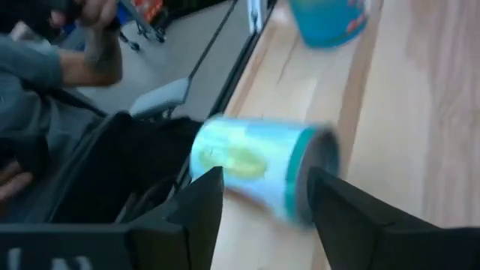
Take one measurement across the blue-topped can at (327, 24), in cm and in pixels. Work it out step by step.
True size ~ 6.3 cm
Endpoints: (298, 24), (365, 24)
Apparent size = 365 - 298 = 67 px
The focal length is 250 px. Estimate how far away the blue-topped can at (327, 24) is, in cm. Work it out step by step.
Distance = focal length * true size / apparent size = 250 * 6.3 / 67 = 23.5 cm
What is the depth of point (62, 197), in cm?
49.2
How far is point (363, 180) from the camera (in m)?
0.16
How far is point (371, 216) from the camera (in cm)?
6.4
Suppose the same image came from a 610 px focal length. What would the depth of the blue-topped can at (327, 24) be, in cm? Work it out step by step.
Distance = focal length * true size / apparent size = 610 * 6.3 / 67 = 57.4 cm
